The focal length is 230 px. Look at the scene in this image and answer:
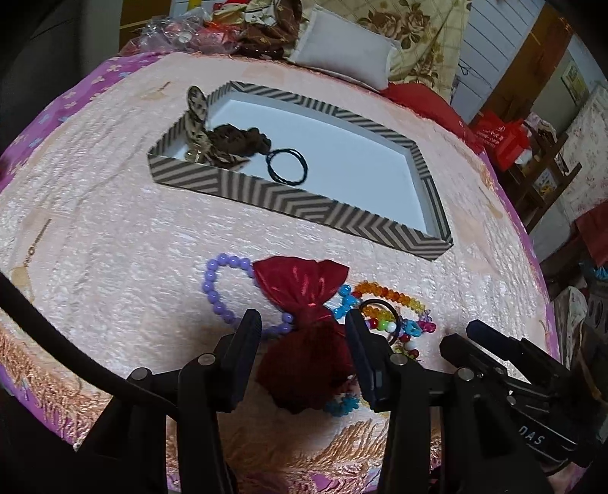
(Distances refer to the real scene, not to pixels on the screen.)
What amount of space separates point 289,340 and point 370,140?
1.133 feet

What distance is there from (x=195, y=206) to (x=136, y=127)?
0.648 feet

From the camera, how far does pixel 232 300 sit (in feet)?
0.543

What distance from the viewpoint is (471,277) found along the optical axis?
0.261 metres

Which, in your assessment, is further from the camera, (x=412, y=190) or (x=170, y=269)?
(x=412, y=190)

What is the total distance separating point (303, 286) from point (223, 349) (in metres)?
0.085

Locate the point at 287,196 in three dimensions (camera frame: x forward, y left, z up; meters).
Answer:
(0.195, 0.014, 0.050)

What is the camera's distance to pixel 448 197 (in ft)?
1.145

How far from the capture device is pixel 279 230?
20.9cm

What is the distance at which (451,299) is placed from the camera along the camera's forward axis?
0.229 metres

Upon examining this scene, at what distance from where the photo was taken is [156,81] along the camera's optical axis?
1.032ft

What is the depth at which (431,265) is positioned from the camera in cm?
24.6

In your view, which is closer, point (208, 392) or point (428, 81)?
point (208, 392)

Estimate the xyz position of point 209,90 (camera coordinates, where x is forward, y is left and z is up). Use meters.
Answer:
(0.326, 0.175, 0.304)

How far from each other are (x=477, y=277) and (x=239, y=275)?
31.2cm

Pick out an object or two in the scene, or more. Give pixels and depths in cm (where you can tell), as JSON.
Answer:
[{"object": "dark red satin bow", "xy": [304, 304], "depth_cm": 15.7}, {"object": "leopard-print bow", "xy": [200, 114], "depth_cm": 20.4}, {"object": "purple bead bracelet", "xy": [211, 290]}, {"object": "chevron-striped tray", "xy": [296, 200], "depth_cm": 19.7}, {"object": "brown scrunchie", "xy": [239, 139], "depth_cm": 22.2}, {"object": "black hair tie", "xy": [287, 166]}]

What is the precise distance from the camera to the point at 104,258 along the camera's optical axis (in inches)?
5.67

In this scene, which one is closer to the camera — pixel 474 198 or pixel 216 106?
pixel 216 106
